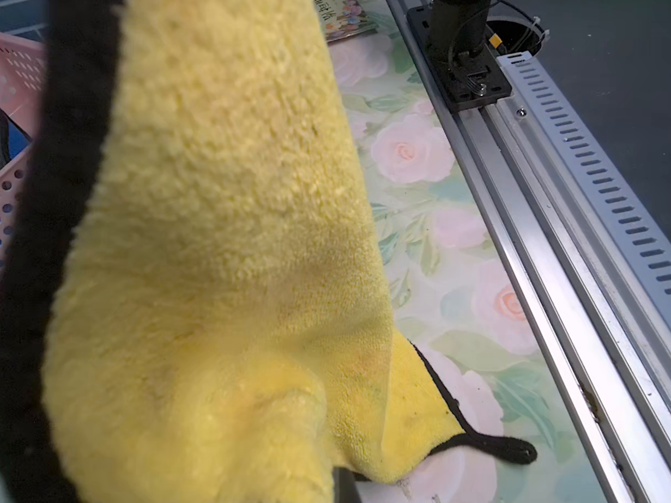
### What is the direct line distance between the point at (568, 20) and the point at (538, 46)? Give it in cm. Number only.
5.9

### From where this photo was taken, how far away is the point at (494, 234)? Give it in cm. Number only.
32.4

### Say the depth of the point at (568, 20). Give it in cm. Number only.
45.1

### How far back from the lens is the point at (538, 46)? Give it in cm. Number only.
43.5

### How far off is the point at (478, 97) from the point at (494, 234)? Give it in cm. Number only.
15.4

